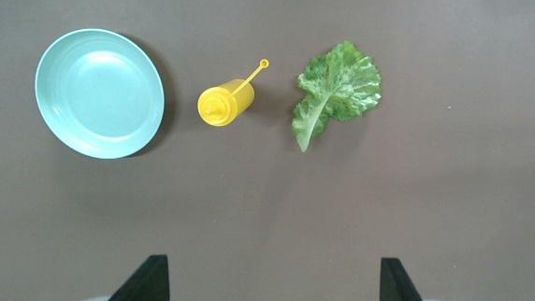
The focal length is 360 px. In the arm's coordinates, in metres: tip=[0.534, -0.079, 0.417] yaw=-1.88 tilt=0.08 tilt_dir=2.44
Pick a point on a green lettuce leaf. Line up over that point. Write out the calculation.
Green lettuce leaf: at (335, 89)
Spot straight below the gripper: (300, 123)
Error right in the image ≈ 0.053 m
Error up in the image ≈ 0.052 m
Image right, in the arm's axes = (cos(yaw), sin(yaw)) = (cos(-1.88), sin(-1.88)) = (-0.304, -0.953)
Image up, in the arm's axes = (-sin(yaw), cos(yaw)) = (0.953, -0.304)
Move = error right × image right + error up × image up = 0.053 × (-0.304, -0.953) + 0.052 × (0.953, -0.304) = (0.033, -0.066) m
Target = tip + move = (0.534, -0.079) + (0.033, -0.066) = (0.567, -0.145) m
Distance to move = √(0.033² + (-0.066)²) = 0.074 m
Lined up before the move (within 0.02 m)? 0.074 ≥ 0.02, so no
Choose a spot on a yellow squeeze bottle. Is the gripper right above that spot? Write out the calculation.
Yellow squeeze bottle: at (225, 103)
Spot straight below the gripper: (300, 123)
Error right in the image ≈ -0.083 m
Error up in the image ≈ 0.045 m
Image right, in the arm's axes = (cos(yaw), sin(yaw)) = (cos(-1.88), sin(-1.88)) = (-0.304, -0.953)
Image up, in the arm's axes = (-sin(yaw), cos(yaw)) = (0.953, -0.304)
Move = error right × image right + error up × image up = -0.083 × (-0.304, -0.953) + 0.045 × (0.953, -0.304) = (0.068, 0.065) m
Target = tip + move = (0.534, -0.079) + (0.068, 0.065) = (0.602, -0.014) m
Distance to move = √(0.068² + 0.065²) = 0.094 m
Lined up (within 0.02 m)? 0.094 ≥ 0.02, so no
